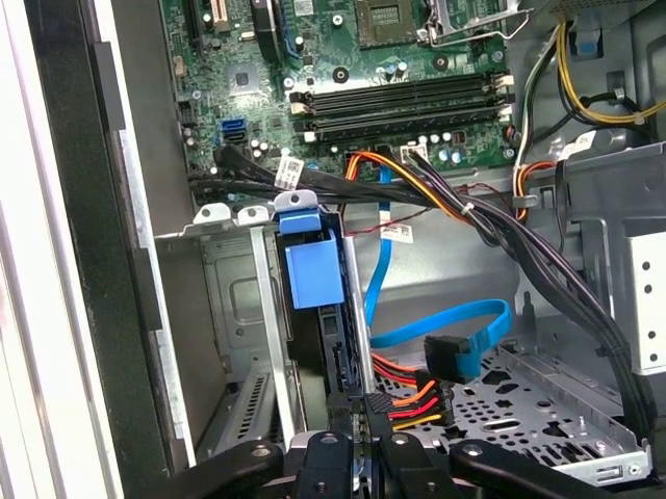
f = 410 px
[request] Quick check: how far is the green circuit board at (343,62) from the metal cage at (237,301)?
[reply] 196mm
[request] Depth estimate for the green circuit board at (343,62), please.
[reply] 301mm
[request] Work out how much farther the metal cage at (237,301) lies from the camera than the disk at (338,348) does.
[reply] 143mm
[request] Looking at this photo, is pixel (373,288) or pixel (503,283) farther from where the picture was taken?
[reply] Pixel (503,283)
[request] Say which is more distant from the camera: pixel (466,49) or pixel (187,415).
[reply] Pixel (466,49)
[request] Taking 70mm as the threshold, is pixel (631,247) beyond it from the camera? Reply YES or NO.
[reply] YES
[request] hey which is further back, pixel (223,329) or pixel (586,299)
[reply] Pixel (223,329)
